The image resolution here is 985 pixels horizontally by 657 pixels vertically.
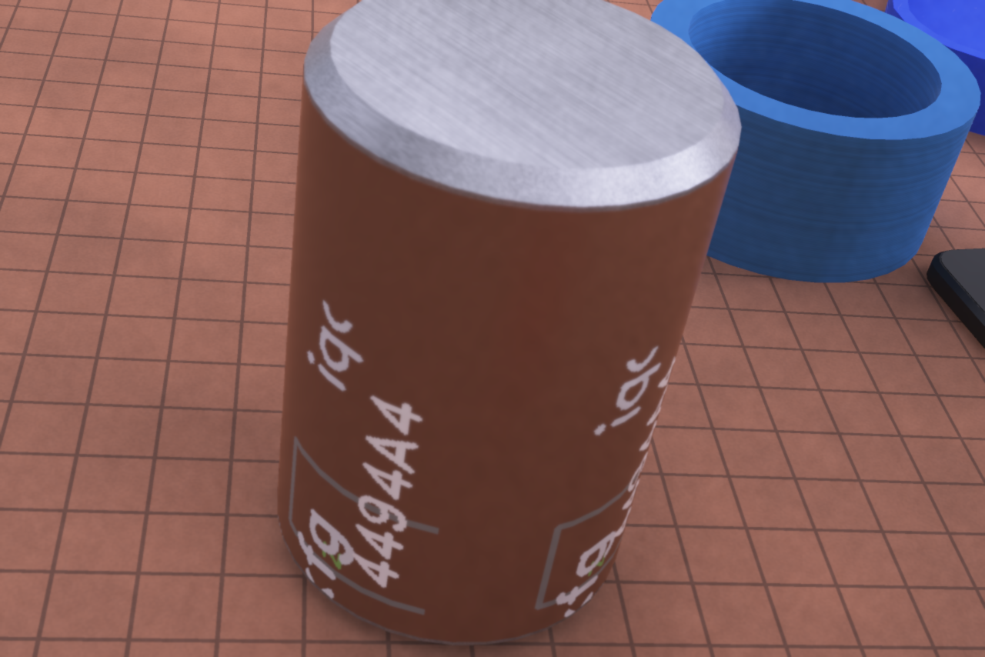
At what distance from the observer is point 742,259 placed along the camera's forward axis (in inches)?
14.91

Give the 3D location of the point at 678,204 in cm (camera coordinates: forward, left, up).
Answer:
(20.2, -2.9, 1.9)

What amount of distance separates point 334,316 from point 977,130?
0.33m

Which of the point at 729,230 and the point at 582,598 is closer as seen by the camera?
the point at 582,598

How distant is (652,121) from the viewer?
8.23 inches

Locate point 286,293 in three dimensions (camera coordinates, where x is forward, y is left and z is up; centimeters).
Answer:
(34.0, 5.3, 0.9)

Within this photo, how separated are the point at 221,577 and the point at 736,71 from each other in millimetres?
254

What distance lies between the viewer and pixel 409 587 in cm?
24.6

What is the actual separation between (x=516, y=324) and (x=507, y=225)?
0.02 meters

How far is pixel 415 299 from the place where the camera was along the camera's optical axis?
20.7cm

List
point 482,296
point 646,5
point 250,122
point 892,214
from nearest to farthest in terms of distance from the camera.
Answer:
point 482,296 → point 892,214 → point 250,122 → point 646,5

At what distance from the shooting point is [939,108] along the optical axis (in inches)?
14.63

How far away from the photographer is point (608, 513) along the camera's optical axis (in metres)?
0.25

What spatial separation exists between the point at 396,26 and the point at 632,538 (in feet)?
0.42

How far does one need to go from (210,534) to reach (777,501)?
0.13 m

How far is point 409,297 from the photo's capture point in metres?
0.21

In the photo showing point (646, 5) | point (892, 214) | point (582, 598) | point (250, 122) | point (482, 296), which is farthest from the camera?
point (646, 5)

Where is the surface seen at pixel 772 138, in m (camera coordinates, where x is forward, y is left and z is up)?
(0.355, -0.076, 0.051)

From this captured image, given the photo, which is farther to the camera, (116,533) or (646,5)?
(646,5)

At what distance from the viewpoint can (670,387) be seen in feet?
1.09

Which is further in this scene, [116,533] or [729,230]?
[729,230]

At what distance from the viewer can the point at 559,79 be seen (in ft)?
0.71

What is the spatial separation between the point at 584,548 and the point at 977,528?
0.11 m
